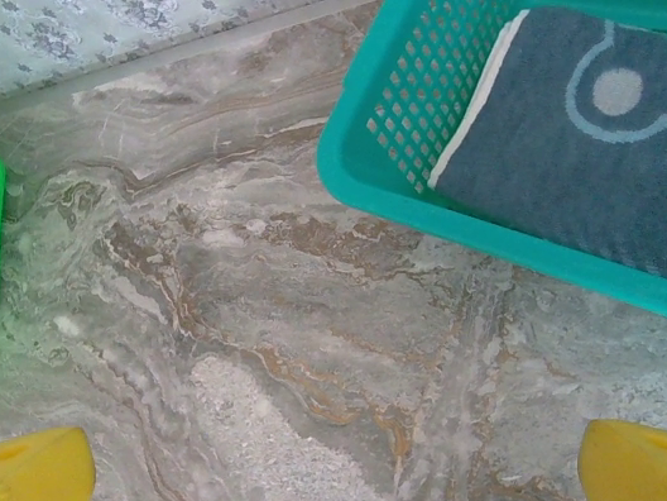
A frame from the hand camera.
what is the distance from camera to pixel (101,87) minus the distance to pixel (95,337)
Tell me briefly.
My estimate is 0.107 metres.
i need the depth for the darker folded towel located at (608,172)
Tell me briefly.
The depth is 0.267 metres.
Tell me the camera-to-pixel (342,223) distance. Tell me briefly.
Looks like 0.360 metres.
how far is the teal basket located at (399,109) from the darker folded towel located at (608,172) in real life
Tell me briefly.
0.119 metres
